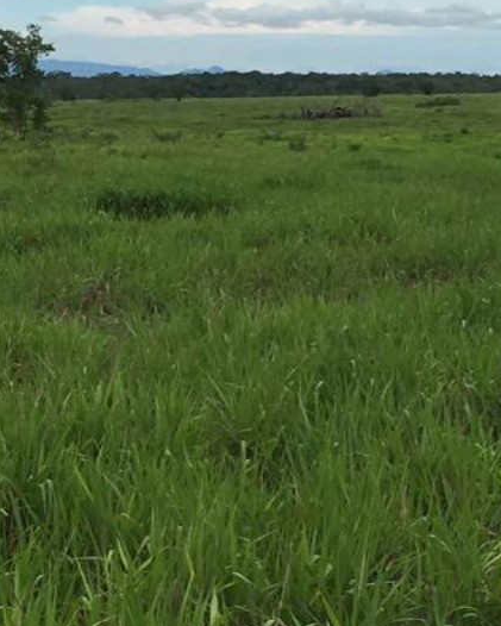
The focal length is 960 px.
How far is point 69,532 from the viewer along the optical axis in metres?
3.88

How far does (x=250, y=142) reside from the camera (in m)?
37.6

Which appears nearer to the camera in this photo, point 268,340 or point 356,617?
point 356,617

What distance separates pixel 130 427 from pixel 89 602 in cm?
167

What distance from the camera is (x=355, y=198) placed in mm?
14597

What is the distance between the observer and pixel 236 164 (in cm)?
2195

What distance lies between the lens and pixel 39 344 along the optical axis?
6.55m

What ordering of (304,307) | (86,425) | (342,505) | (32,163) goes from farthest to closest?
(32,163) > (304,307) > (86,425) > (342,505)

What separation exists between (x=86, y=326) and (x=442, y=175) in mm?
14058

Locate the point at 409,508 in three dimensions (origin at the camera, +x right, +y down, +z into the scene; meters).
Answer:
(0.62, 0.75, 3.84)

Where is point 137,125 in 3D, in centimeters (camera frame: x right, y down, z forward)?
(-676, -1125, 5659)

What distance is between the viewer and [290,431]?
188 inches

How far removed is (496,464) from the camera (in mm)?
4171

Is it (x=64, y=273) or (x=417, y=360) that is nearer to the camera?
(x=417, y=360)

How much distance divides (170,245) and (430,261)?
2762 millimetres

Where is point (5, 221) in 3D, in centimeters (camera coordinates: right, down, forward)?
(-293, -112, 1158)

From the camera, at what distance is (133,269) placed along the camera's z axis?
9.19 meters

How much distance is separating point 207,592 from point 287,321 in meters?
3.48

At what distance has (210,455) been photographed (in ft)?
15.0

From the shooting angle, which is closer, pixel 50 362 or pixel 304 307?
pixel 50 362

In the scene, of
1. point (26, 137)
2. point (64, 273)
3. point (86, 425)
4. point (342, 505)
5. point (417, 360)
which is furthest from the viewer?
point (26, 137)

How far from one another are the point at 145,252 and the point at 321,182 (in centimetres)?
845

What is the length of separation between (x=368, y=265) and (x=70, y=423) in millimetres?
5325
